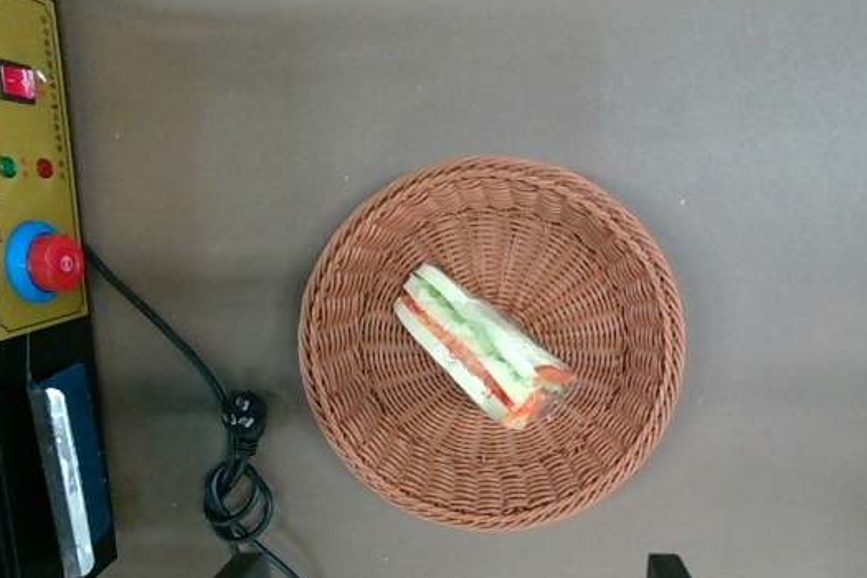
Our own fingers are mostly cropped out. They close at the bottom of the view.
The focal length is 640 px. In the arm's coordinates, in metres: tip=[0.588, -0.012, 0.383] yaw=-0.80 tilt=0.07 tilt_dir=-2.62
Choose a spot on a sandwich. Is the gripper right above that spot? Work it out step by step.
Sandwich: at (479, 345)
Where the gripper would land: (497, 340)
Error right in the picture ≈ -0.013 m
Error up in the picture ≈ -0.004 m
Picture right, in the arm's axes = (cos(yaw), sin(yaw)) = (cos(-0.80), sin(-0.80)) = (0.697, -0.717)
Picture up, in the arm's axes = (-sin(yaw), cos(yaw)) = (0.717, 0.697)
Move = error right × picture right + error up × picture up = -0.013 × (0.697, -0.717) + (-0.004) × (0.717, 0.697) = (-0.012, 0.007) m
New position = tip + move = (0.588, -0.012) + (-0.012, 0.007) = (0.576, -0.005) m
Distance to move = √((-0.012)² + 0.007²) = 0.014 m
Lined up (within 0.02 m)? 0.014 < 0.02, so yes
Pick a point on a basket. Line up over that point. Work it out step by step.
Basket: at (357, 415)
Where the gripper would land: (497, 340)
Error right in the picture ≈ -0.118 m
Error up in the picture ≈ -0.075 m
Picture right, in the arm's axes = (cos(yaw), sin(yaw)) = (cos(-0.80), sin(-0.80)) = (0.697, -0.717)
Picture up, in the arm's axes = (-sin(yaw), cos(yaw)) = (0.717, 0.697)
Move = error right × picture right + error up × picture up = -0.118 × (0.697, -0.717) + (-0.075) × (0.717, 0.697) = (-0.136, 0.032) m
New position = tip + move = (0.588, -0.012) + (-0.136, 0.032) = (0.452, 0.020) m
Distance to move = √((-0.136)² + 0.032²) = 0.140 m
Lined up to begin with (within 0.02 m)? 0.140 ≥ 0.02, so no
